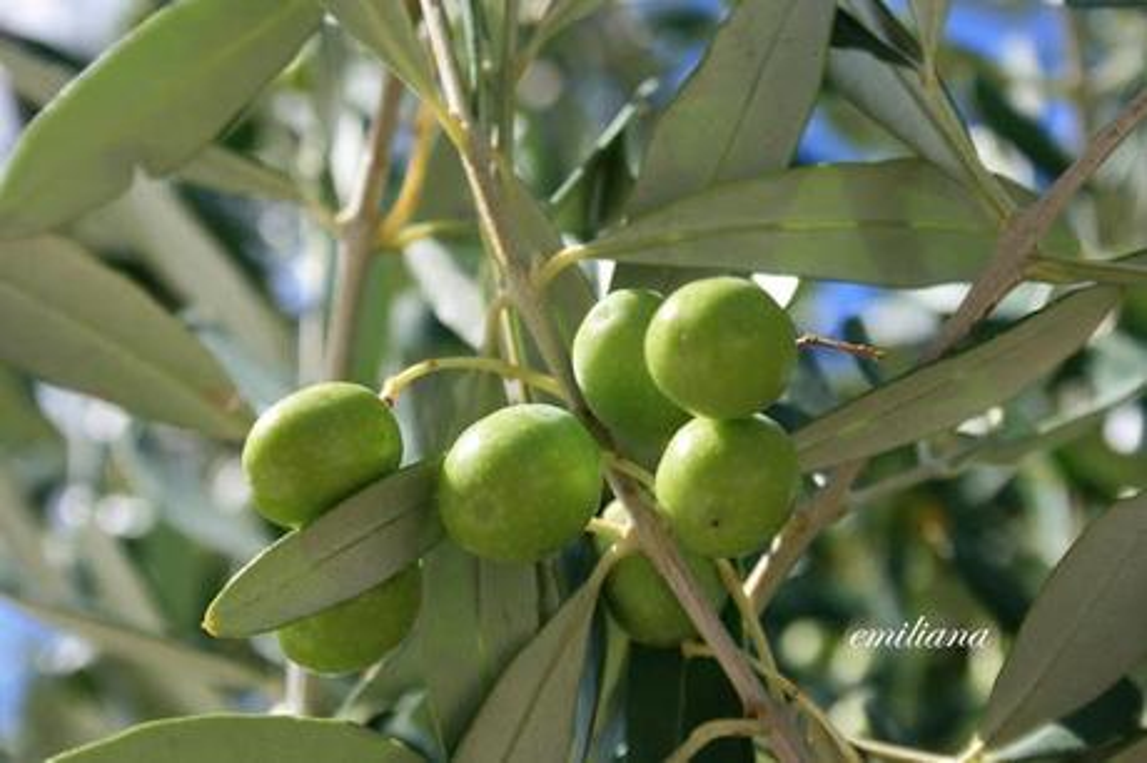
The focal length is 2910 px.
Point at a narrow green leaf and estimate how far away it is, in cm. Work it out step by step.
Position in the image: (826, 225)
Edges: (587, 245), (1065, 235)
Apparent size = sqrt((1065 - 587)^2 + (245 - 235)^2) = 478 px
Physical size ≈ 6.0 cm
Depth = focal length * physical size / apparent size = 2910 * 6.0 / 478 = 36.5 cm
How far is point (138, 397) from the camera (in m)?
0.435
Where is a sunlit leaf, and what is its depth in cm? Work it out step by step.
Position in the image: (956, 385)
Edges: (801, 460), (1118, 302)
Apparent size = sqrt((1118 - 801)^2 + (460 - 302)^2) = 354 px
Physical size ≈ 4.3 cm
Depth = focal length * physical size / apparent size = 2910 * 4.3 / 354 = 35.3 cm
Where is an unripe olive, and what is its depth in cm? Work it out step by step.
Position in the image: (624, 375)
Edges: (607, 297), (647, 462)
Apparent size = sqrt((647 - 607)^2 + (462 - 297)^2) = 170 px
Physical size ≈ 2.0 cm
Depth = focal length * physical size / apparent size = 2910 * 2.0 / 170 = 34.2 cm
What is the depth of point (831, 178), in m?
0.365
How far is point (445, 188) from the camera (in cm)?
47.9
